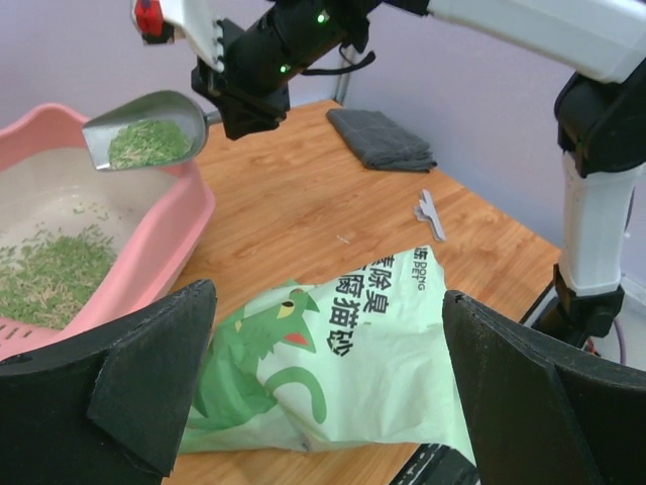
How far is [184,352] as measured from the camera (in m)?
0.12

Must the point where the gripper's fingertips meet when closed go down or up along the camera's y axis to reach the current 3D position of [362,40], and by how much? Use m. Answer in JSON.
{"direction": "up", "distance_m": 0.189}

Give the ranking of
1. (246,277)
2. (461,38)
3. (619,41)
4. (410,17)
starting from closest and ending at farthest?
(619,41) → (246,277) → (461,38) → (410,17)

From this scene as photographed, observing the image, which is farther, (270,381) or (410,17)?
(410,17)

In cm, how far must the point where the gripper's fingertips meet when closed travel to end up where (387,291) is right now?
25.4

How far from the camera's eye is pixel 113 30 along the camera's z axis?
62.7 centimetres

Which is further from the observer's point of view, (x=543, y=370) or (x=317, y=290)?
(x=317, y=290)

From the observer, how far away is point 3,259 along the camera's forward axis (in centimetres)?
50.3

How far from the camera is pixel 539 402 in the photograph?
81mm

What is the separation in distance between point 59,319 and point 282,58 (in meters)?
0.39

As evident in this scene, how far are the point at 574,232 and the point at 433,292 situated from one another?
0.20m

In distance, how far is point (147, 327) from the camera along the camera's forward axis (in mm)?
97

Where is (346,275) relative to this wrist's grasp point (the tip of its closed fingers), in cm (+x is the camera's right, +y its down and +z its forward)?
(1.9, 1.2, 25.8)

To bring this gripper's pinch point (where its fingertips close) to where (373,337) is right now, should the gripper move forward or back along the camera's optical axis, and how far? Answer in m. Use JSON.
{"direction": "forward", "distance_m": 0.212}

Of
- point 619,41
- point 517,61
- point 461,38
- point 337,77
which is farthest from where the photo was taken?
point 337,77

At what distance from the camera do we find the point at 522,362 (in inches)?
3.47

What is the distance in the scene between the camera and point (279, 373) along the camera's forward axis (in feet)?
1.16

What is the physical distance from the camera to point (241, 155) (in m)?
0.79

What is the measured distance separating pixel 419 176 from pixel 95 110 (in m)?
0.65

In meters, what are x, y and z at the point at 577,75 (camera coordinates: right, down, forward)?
(0.241, -0.166, 0.378)

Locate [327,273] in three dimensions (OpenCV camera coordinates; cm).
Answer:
(-0.3, 4.2, 61.6)

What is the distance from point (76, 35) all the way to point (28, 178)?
0.772 ft

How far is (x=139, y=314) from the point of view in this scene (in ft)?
0.35

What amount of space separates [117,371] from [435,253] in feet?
2.19

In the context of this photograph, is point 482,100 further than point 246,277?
Yes

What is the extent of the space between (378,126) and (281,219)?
42.7 cm

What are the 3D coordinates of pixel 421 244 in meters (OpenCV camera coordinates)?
(0.167, -0.004, 0.716)
